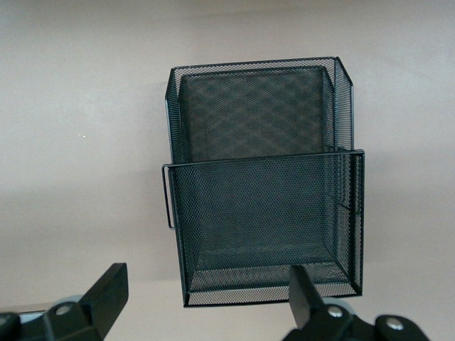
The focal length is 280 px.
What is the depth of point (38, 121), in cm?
48.5
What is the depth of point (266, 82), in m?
0.47
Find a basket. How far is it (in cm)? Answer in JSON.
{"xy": [264, 173], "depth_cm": 49.5}
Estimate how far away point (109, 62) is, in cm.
46.8
